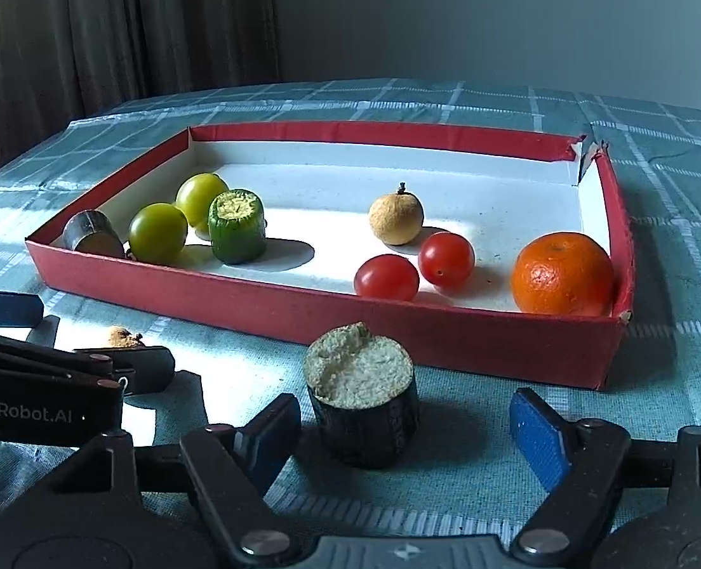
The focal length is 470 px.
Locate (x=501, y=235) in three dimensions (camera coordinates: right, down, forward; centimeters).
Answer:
(8.3, -2.8, 25.3)

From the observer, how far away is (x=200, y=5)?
1.053 meters

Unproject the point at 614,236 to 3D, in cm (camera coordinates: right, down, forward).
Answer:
(12.4, -2.3, 20.0)

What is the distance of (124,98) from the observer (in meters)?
0.900

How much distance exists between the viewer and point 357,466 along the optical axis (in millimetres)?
144

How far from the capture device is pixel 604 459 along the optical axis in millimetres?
74

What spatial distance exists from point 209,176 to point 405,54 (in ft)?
3.294

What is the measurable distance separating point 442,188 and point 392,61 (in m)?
0.980

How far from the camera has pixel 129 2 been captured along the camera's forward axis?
0.856m

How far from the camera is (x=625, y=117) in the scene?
0.436m

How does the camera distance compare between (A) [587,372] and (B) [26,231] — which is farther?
(B) [26,231]

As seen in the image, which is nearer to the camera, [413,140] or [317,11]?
[413,140]

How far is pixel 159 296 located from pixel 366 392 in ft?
0.400

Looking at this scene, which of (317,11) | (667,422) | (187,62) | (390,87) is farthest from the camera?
(317,11)

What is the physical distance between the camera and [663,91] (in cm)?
80.9

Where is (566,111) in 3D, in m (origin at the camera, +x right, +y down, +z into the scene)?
(0.230, -0.191, 0.455)

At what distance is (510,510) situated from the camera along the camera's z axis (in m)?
0.121

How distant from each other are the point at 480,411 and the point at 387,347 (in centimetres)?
4.3

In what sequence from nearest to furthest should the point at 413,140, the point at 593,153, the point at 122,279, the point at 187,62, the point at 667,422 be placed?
1. the point at 667,422
2. the point at 122,279
3. the point at 593,153
4. the point at 413,140
5. the point at 187,62

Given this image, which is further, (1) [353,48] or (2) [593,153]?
(1) [353,48]

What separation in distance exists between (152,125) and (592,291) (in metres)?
0.536

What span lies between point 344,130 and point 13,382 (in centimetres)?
27.9

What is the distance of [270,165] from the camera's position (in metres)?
0.360
